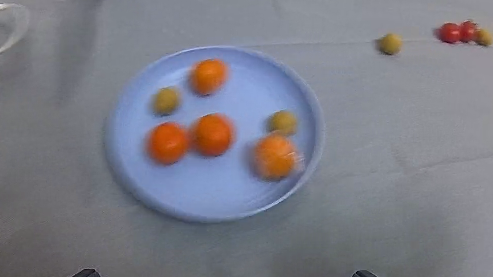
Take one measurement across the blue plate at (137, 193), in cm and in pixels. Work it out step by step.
Physical size ≈ 20.8 cm
Edge pixels: (105, 145), (322, 123)
Size in the image = √((322 - 105)² + (145 - 123)²) = 218 px
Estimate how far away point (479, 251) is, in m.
0.32
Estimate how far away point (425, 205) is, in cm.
34.1
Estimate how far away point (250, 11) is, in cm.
46.1
